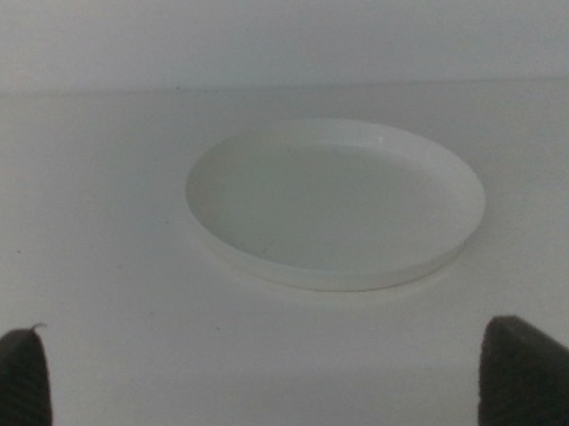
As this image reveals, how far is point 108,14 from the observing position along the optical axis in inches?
22.58

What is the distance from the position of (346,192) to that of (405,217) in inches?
1.78

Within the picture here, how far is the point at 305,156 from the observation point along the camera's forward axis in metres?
0.509

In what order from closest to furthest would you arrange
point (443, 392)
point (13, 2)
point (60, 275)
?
point (443, 392)
point (60, 275)
point (13, 2)

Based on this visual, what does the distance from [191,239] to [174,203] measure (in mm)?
43

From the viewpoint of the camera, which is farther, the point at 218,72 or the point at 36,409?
the point at 218,72

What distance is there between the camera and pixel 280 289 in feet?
1.276

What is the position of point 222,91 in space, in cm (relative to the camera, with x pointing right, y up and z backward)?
(-5.4, 10.7, -61.6)

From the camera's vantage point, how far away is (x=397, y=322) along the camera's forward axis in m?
0.368

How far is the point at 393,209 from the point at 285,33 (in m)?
0.221

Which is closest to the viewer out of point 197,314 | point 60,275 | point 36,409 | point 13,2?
point 36,409

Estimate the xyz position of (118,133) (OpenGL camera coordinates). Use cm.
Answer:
(-13.0, 6.2, -54.4)

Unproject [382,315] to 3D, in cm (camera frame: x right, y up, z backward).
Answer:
(5.0, -5.3, -37.2)

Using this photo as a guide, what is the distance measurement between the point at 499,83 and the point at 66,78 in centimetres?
37.8

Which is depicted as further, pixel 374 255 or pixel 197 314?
pixel 374 255

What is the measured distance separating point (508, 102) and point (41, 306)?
41.5 cm

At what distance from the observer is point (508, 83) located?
634 millimetres

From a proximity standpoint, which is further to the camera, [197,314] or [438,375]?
[197,314]

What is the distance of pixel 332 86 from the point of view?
628 millimetres

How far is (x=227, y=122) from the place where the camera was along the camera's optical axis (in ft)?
1.855

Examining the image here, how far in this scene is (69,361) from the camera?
13.34 inches

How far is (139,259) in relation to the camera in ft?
1.337

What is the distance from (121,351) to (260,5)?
34.5 centimetres
